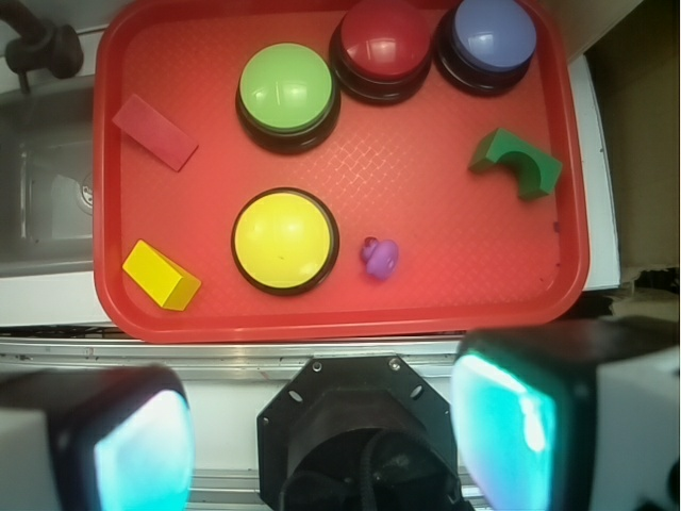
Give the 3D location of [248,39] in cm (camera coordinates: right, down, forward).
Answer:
(-6.6, -19.3, 29.8)

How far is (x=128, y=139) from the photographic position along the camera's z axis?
11.45 inches

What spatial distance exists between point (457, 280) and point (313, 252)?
0.415ft

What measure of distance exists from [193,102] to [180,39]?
0.06 m

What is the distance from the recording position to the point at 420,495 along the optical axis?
0.615 ft

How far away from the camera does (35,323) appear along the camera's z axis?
0.28 metres

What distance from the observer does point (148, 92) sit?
0.964 feet

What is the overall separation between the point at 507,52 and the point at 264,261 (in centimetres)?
25.2

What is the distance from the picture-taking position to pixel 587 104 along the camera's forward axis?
1.004 feet

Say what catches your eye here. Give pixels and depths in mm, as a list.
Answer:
- yellow button (284, 242): 256 mm
- purple toy (378, 258): 274 mm

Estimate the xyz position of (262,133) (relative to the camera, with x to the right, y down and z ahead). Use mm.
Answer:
(-48, -99, 273)

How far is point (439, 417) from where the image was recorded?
27.8 centimetres

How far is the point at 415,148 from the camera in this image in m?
0.30

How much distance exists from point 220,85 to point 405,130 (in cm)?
16.3

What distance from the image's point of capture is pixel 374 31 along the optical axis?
26.0 centimetres
